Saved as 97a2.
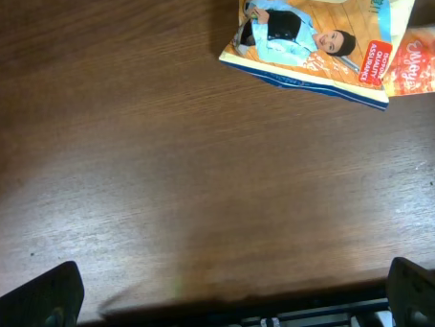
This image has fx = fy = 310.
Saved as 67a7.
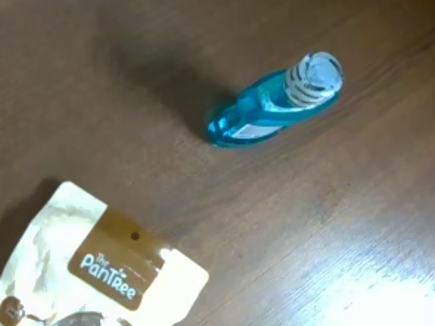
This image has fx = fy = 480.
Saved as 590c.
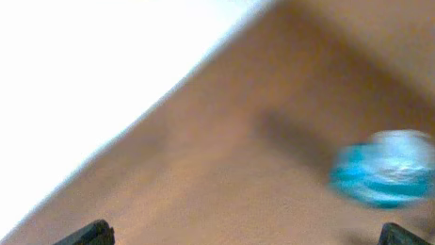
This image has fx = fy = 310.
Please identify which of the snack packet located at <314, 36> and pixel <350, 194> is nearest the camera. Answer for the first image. the snack packet located at <314, 36>
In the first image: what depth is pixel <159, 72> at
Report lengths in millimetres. approximately 287 millimeters
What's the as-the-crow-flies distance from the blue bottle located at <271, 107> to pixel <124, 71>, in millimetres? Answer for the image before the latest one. approximately 180 millimeters
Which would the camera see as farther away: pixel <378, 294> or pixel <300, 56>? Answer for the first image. pixel <378, 294>
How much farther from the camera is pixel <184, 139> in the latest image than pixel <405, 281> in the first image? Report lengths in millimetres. 380 millimeters
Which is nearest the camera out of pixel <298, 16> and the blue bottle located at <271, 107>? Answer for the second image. the blue bottle located at <271, 107>
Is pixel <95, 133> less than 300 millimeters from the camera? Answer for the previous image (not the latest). no
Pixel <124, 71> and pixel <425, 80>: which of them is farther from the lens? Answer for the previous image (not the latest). pixel <425, 80>
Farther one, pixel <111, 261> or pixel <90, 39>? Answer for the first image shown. pixel <111, 261>
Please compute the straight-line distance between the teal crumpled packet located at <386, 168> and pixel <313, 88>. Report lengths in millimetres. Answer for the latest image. approximately 154 millimeters
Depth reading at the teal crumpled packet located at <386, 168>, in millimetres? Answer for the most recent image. approximately 310 millimeters
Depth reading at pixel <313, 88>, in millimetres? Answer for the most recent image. approximately 420 millimeters
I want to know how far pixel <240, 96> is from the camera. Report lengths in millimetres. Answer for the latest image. approximately 456 millimeters
